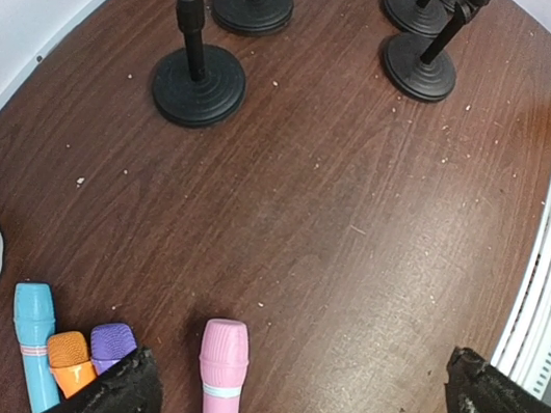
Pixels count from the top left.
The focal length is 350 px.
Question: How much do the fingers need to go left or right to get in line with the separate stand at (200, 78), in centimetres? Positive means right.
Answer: -11.5

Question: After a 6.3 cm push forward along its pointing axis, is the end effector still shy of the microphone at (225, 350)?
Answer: yes

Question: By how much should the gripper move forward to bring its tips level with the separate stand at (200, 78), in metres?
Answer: 0.316

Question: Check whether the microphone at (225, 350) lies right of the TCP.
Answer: no

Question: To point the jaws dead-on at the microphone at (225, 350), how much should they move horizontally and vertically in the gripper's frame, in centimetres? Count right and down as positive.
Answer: [-6.9, 15.5]

